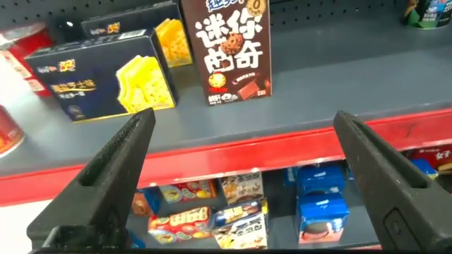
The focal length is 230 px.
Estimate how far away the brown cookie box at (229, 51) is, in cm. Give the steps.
True span ≈ 8.8 cm
Edges: (193, 52), (270, 50)
Span in the image = √((270 - 193)² + (52 - 50)²) = 77 px
Distance from the camera = focal length · true span / span in the image = 230 · 8.8 / 77 = 26.3 cm
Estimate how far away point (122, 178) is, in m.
0.08
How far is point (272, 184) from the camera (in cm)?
66.3
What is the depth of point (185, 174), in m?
0.28
